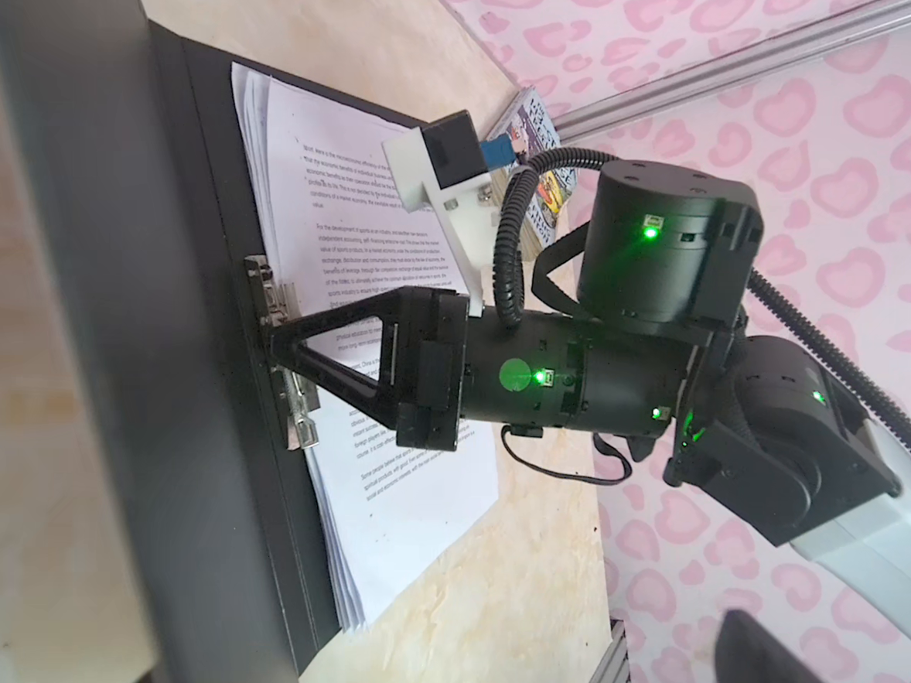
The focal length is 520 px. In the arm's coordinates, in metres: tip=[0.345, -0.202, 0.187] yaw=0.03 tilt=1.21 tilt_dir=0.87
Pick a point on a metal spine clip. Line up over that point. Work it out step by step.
Metal spine clip: at (266, 289)
Spot straight below the gripper: (10, 590)
Error right in the image ≈ 0.082 m
Error up in the image ≈ 0.133 m
Image right, in the arm's axes = (cos(yaw), sin(yaw)) = (cos(0.03), sin(0.03)) = (1.000, 0.030)
Image up, in the arm's axes = (-sin(yaw), cos(yaw)) = (-0.030, 1.000)
Move = error right * image right + error up * image up = 0.082 * (1.000, 0.030) + 0.133 * (-0.030, 1.000) = (0.078, 0.135) m
Goal = tip + move = (0.345, -0.202) + (0.078, 0.135) = (0.423, -0.067) m
Length of the move = sqrt(0.078^2 + 0.135^2) = 0.156 m
Already lined up (within 0.02 m)? 0.156 >= 0.02, so no
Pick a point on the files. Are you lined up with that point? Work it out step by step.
Files: at (409, 521)
Spot straight below the gripper: (10, 590)
Error right in the image ≈ 0.221 m
Error up in the image ≈ 0.020 m
Image right, in the arm's axes = (cos(yaw), sin(yaw)) = (cos(0.03), sin(0.03)) = (1.000, 0.030)
Image up, in the arm's axes = (-sin(yaw), cos(yaw)) = (-0.030, 1.000)
Move = error right * image right + error up * image up = 0.221 * (1.000, 0.030) + 0.020 * (-0.030, 1.000) = (0.220, 0.027) m
Goal = tip + move = (0.345, -0.202) + (0.220, 0.027) = (0.565, -0.175) m
Length of the move = sqrt(0.220^2 + 0.027^2) = 0.222 m
Lined up (within 0.02 m)? 0.222 >= 0.02, so no
